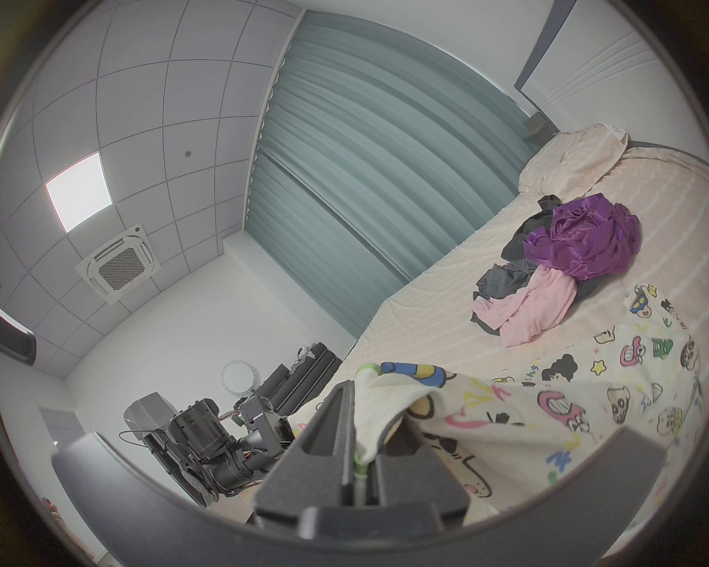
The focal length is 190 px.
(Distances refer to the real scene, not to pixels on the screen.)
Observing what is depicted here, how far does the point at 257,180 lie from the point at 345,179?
150.8cm

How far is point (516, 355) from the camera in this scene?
0.325m

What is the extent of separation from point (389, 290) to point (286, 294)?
1.693 meters

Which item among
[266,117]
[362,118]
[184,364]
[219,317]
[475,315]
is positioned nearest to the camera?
[475,315]

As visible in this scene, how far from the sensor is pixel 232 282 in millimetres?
3017

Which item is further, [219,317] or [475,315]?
[219,317]

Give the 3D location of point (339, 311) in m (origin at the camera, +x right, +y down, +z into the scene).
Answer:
(-0.219, 0.428, 2.940)

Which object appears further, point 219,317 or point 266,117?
point 219,317

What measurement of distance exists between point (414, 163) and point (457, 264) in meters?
0.932

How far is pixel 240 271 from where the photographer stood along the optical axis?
3145 millimetres

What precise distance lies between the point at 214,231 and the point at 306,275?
1.704m

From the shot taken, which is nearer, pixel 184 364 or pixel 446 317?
pixel 446 317

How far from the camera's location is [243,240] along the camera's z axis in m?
3.076

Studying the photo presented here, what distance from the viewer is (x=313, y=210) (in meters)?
2.143

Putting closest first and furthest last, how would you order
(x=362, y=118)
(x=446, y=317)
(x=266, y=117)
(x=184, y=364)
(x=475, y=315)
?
(x=475, y=315)
(x=446, y=317)
(x=362, y=118)
(x=266, y=117)
(x=184, y=364)

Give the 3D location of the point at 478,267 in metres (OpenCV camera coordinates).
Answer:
(0.573, -0.078, 0.780)

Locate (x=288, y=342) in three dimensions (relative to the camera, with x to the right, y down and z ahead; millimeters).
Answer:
(-1066, 954, 2964)

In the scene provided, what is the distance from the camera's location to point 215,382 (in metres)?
2.192

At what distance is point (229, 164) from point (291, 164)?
0.889 meters

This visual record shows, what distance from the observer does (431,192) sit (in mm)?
1420

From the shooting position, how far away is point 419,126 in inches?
45.93

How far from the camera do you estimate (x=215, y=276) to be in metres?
2.924

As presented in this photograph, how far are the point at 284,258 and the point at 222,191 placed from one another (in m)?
1.392
